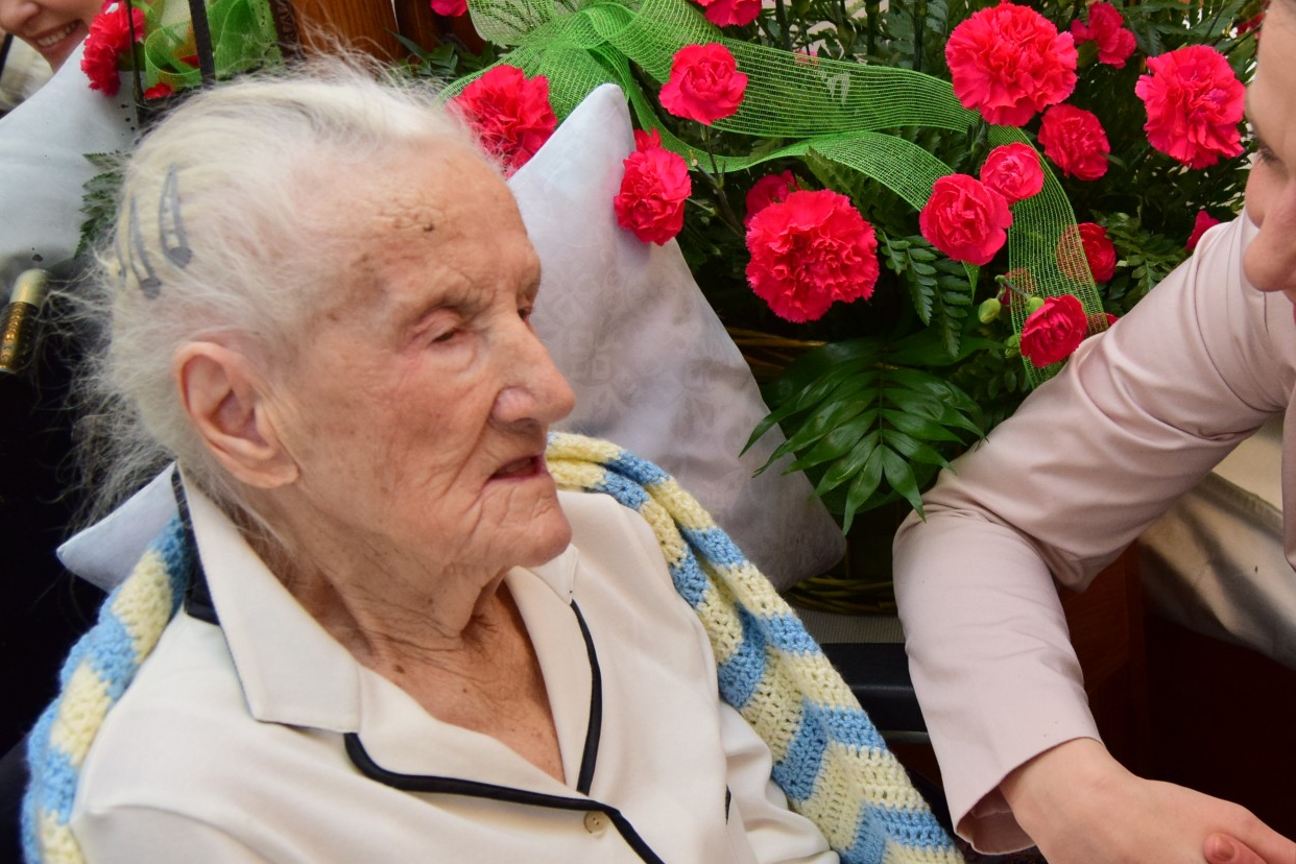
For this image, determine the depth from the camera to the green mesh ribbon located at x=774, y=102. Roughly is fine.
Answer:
1135 millimeters
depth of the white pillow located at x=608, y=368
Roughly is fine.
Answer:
1114 millimeters
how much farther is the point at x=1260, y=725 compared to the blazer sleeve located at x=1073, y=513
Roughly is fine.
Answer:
331 millimeters
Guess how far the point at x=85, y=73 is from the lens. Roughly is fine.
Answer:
1135 millimeters
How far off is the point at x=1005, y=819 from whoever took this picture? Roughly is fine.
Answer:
1067 millimeters
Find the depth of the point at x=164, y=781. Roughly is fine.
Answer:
798 millimeters
